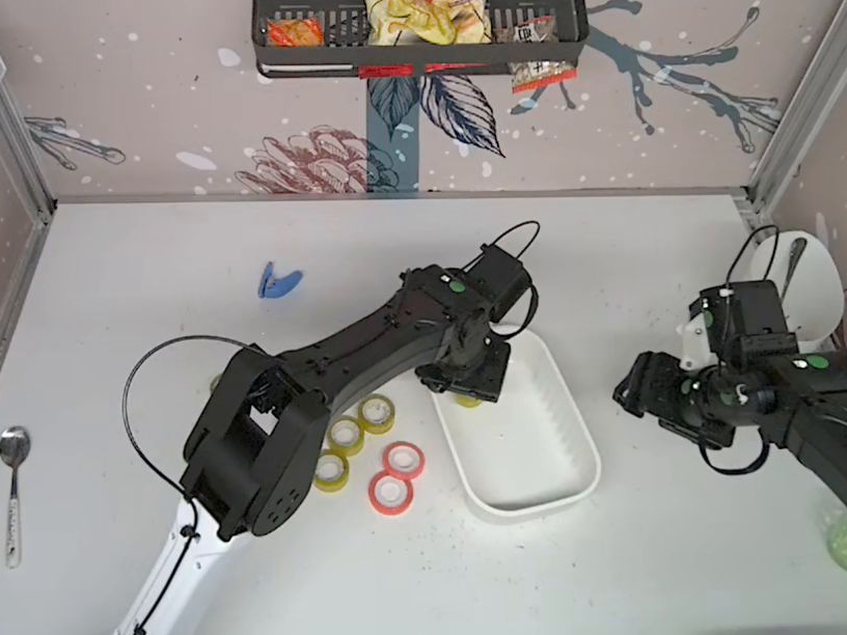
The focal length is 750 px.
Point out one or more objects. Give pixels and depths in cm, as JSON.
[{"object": "blue tape cutter", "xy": [272, 286], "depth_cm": 109.5}, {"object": "metal spoon", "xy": [15, 440], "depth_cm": 94.3}, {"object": "white storage box", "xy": [531, 448], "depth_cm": 94.1}, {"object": "white utensil holder", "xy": [804, 270], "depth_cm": 96.3}]
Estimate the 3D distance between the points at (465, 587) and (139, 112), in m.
0.805
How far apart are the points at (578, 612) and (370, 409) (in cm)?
33.3
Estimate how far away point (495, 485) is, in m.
0.896
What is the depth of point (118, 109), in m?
1.143
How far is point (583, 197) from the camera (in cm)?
125.7
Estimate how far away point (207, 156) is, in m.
1.222
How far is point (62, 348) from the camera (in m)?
1.051
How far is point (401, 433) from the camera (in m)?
0.956
